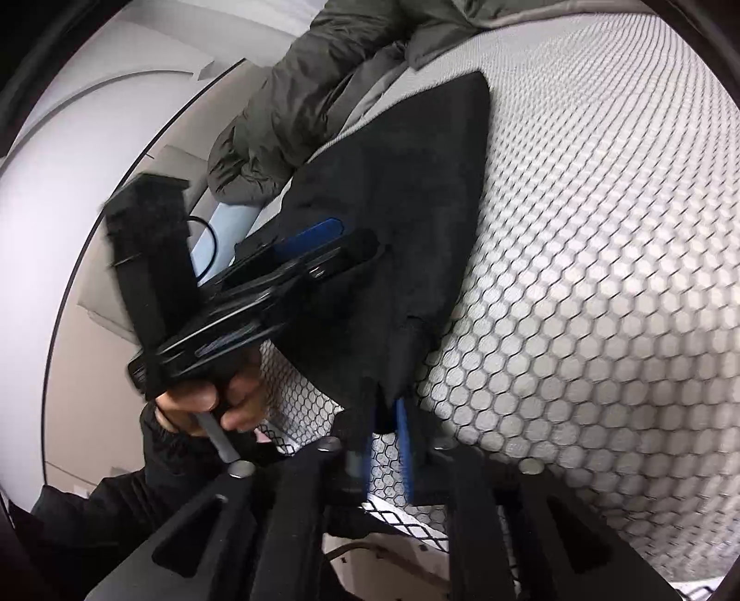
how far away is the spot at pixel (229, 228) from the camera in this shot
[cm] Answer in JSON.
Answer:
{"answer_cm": 81.7}
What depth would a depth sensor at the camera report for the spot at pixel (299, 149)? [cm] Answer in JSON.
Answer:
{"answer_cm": 63.7}
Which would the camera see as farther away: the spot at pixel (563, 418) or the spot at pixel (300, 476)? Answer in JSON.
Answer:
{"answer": "spot at pixel (563, 418)"}
